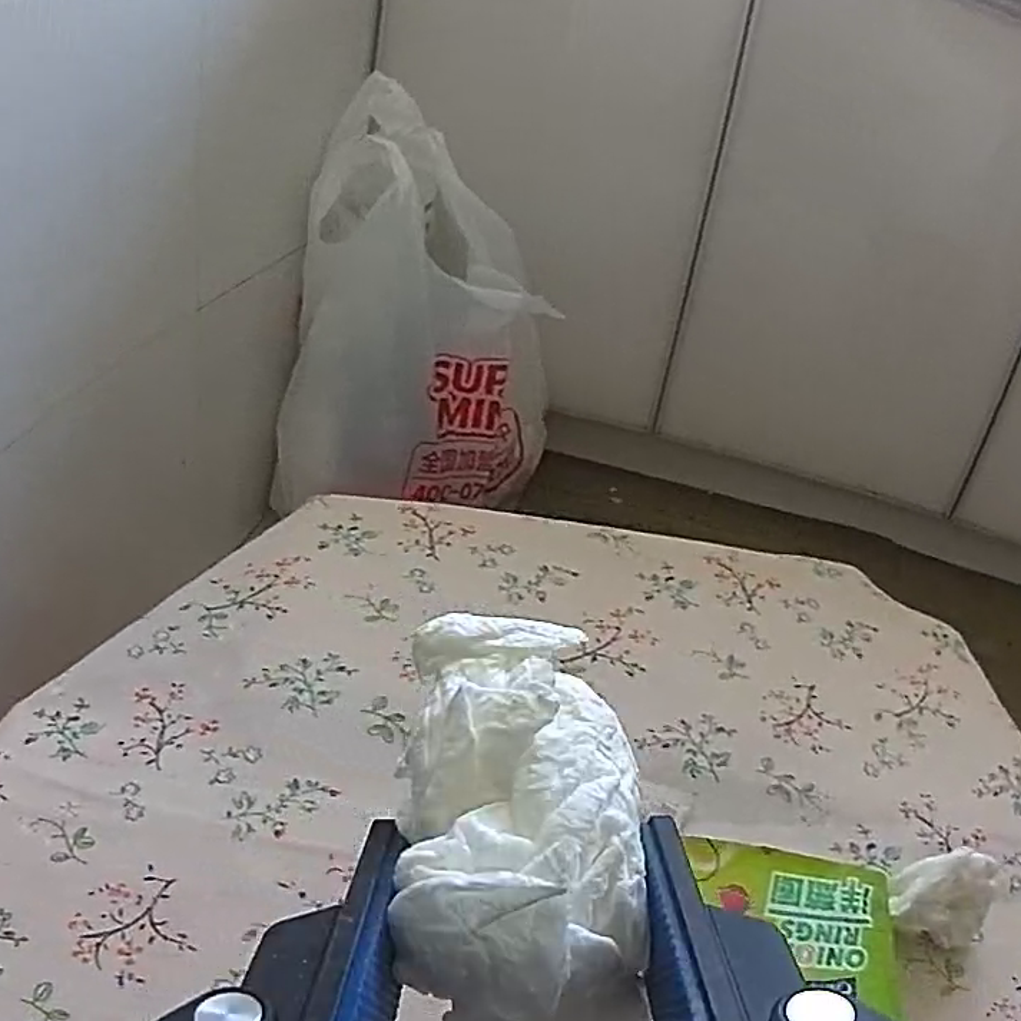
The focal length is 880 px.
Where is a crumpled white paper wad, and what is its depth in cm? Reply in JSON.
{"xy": [516, 831], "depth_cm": 10.8}
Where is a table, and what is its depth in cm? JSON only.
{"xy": [195, 689], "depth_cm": 43.1}
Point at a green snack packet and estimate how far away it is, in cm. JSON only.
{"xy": [811, 915], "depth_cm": 33.0}
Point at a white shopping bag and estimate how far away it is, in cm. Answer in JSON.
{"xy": [414, 328], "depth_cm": 81.6}
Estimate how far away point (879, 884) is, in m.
0.34
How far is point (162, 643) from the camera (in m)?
0.45
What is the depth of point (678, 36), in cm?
75.2
